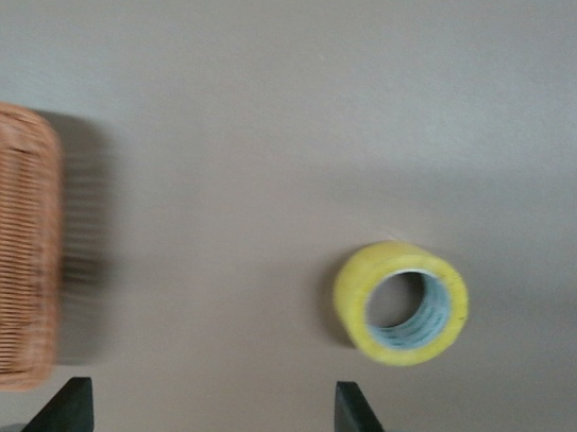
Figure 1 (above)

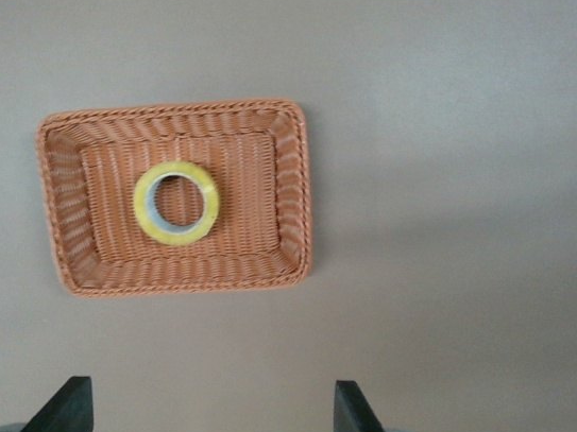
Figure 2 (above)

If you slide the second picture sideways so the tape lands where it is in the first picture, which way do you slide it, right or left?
right
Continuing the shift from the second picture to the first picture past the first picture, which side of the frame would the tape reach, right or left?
right
